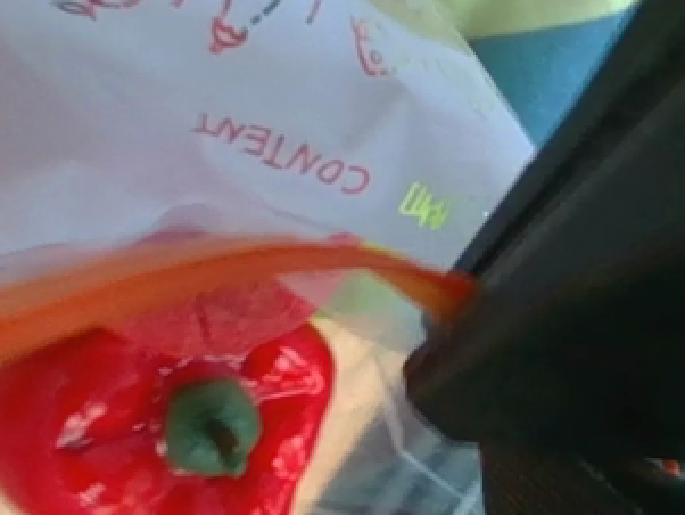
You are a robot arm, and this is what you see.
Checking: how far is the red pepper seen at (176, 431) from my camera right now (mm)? 145
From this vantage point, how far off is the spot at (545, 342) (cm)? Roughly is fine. 9
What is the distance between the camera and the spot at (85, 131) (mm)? 111
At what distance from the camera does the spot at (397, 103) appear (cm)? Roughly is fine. 12
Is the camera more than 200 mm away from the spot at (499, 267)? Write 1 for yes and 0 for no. 0
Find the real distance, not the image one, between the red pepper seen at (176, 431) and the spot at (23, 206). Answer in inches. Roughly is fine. 2
